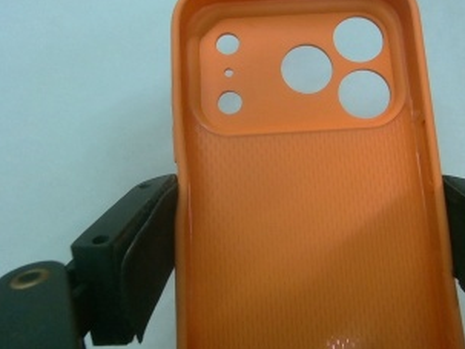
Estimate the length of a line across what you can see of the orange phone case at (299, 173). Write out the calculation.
Real size: about 6.6 cm
Endpoints: (180, 176), (440, 171)
Apparent size = sqrt((440 - 180)^2 + (176 - 171)^2) = 260 px
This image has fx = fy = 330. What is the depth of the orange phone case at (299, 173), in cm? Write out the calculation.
Distance = focal length * real size / apparent size = 330 * 6.6 / 260 = 8.4 cm
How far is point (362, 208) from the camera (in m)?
0.088
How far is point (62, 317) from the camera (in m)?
0.051
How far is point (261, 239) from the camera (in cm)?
8.7
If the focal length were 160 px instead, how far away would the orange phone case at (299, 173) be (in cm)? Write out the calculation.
Distance = focal length * real size / apparent size = 160 * 6.6 / 260 = 4.1 cm
